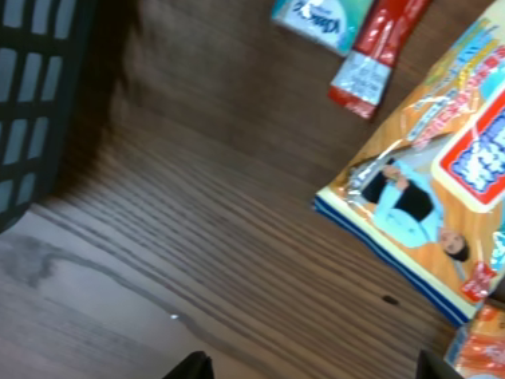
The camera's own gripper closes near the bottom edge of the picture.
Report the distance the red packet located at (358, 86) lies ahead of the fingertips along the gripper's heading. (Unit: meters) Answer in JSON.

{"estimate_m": 0.223}

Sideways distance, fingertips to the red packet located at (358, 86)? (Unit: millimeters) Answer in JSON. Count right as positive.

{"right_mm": 29}

